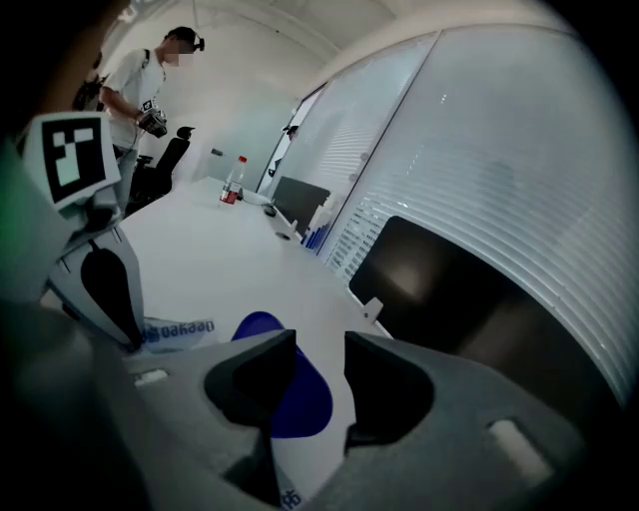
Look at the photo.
Prompt: For this image, determine the depth of point (265, 252). Give it in inches.
Response: 16.3 inches

Prompt: which of point (302, 324) and point (342, 295) does the camera see from farther away
Response: Point (342, 295)

Prompt: Depth order question: does point (377, 189) come after point (206, 291) going away from the camera? (Y/N)
Response: Y

Prompt: Given 40 inches, is point (355, 203) nearer the camera than that? (Y/N)
Response: Y

Prompt: What depth does the camera see point (286, 260) at? Give it in inches.
Response: 17.0 inches

Prompt: Measure the straight-line distance from point (342, 295) to point (286, 260). Give it in inches.
Response: 7.5 inches

